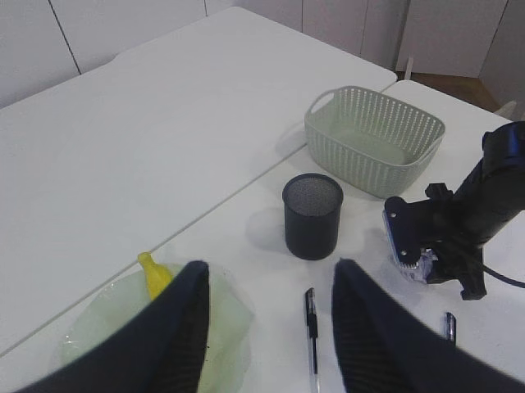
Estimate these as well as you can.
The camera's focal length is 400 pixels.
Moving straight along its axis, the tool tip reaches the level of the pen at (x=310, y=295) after 35.7 centimetres.
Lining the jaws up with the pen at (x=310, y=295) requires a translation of 5.9 centimetres to the right and 26.7 centimetres down.
